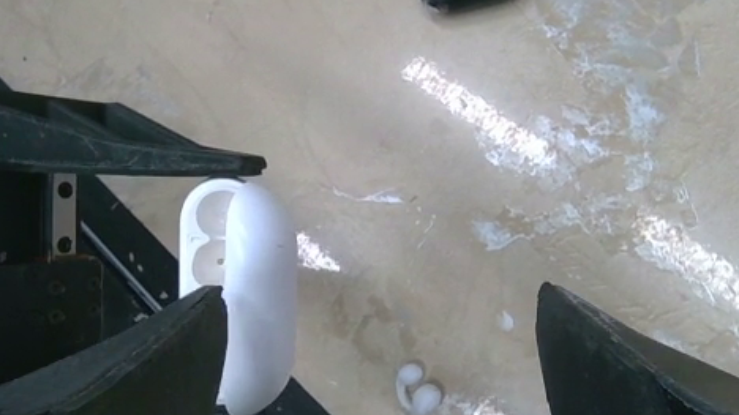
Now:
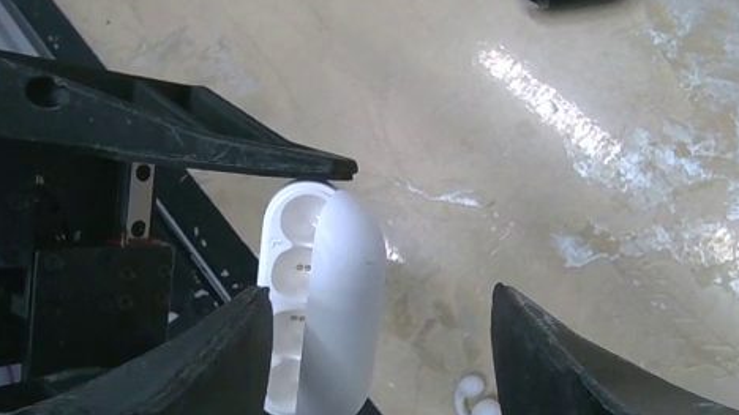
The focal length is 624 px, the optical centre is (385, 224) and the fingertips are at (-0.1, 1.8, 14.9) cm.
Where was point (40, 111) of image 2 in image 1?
out of view
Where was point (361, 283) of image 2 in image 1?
[273, 265]
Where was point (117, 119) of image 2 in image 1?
[30, 133]
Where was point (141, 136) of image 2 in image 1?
[55, 148]
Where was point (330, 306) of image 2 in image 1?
[245, 290]
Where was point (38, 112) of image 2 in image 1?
out of view
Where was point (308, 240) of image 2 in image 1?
[223, 233]
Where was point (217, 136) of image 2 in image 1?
[129, 142]
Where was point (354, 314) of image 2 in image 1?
[268, 295]
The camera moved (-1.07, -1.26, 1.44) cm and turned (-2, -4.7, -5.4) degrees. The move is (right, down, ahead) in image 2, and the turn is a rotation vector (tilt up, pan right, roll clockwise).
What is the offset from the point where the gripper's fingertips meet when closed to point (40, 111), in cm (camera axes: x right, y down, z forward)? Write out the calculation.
Same point in image 1: out of view, so can't triangulate
Depth ≈ 15.2 cm
Right of the camera = (x - centre x) * depth / focal length = (40 - 385) * 15.2 / 624 = -8.4 cm
Down from the camera = (y - centre y) * depth / focal length = (111 - 224) * 15.2 / 624 = -2.8 cm
From the fingertips = (right, down, depth) - fingertips = (-8.4, -2.8, 15.2) - (-0.1, 1.8, 14.9) = (-8.3, -4.6, 0.3) cm
Is that point where the fingertips would close? no
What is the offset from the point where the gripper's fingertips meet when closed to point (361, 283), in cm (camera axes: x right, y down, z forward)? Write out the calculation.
Same point in image 1: (273, 265)
Lens distortion: small
Corrected for the turn = (273, 265) rotated by (2, 4.7, 5.4) degrees = (323, 235)
Shift in y = 235 - 283 = -48 px
Pixels from centre = 235 - 224 = 11 px
Depth = (focal length * move down - pixels from centre * move ahead) / shift = (624 * (-1.26) - 11 * 1.44) / (-48) = (-786.24 - 15.84) / (-48) = -802.08 / (-48) = 16.7 cm
Right of the camera = (x - centre x) * depth / focal length = (361 - 385) * 16.7 / 624 = -0.6 cm
Down from the camera = (y - centre y) * depth / focal length = (283 - 224) * 16.7 / 624 = 1.6 cm
From the fingertips = (right, down, depth) - fingertips = (-0.6, 1.6, 16.7) - (-0.1, 1.8, 14.9) = (-0.5, -0.2, 1.8) cm
Is that point where the fingertips would close? maybe
